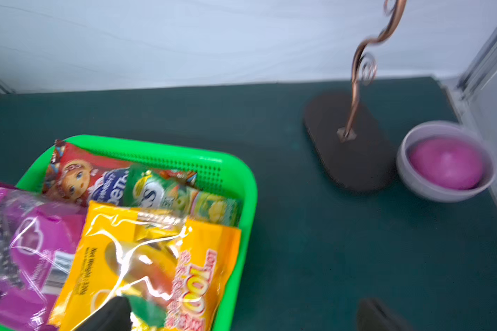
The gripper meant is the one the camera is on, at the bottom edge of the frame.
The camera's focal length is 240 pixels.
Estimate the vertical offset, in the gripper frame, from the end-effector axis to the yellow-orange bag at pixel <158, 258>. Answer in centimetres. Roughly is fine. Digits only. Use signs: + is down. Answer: 10
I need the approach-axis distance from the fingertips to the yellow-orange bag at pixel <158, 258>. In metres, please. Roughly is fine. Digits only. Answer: 0.13
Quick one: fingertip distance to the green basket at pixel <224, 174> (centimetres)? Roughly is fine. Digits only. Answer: 27
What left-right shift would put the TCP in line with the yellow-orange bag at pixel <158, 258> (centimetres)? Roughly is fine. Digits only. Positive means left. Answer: 9
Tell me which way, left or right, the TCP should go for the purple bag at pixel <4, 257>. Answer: left
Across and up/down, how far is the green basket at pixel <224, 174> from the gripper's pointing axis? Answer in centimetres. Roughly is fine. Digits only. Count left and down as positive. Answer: 2, 7
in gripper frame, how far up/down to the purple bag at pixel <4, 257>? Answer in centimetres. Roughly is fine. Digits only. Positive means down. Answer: 12
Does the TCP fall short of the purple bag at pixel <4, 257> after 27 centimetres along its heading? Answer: nope
